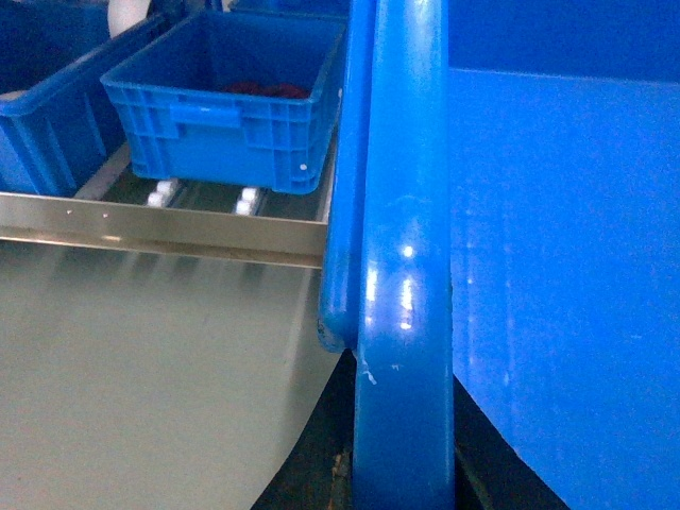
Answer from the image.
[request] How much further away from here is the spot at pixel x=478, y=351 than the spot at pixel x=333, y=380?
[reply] 14.4 centimeters farther.
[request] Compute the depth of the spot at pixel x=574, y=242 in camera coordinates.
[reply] That's 24.8 centimeters.
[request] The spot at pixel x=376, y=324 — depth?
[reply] The camera is 7.0 centimeters from the spot at pixel x=376, y=324.
